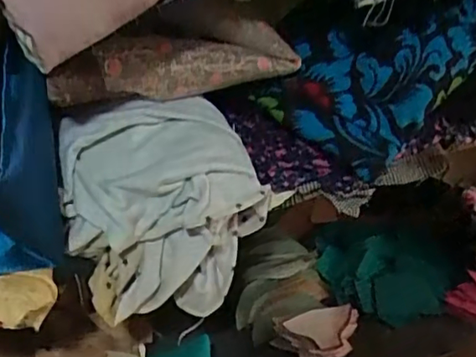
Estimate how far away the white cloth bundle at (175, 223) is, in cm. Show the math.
Edge pixels: (60, 194), (292, 194)
Physical size ≈ 22.8 cm
Size in the image = 292 - 60 = 232 px
Focal length ≈ 580 px
Distance from the camera = focal length × physical size / size in the image = 580 × 22.8 / 232 = 57.0 cm
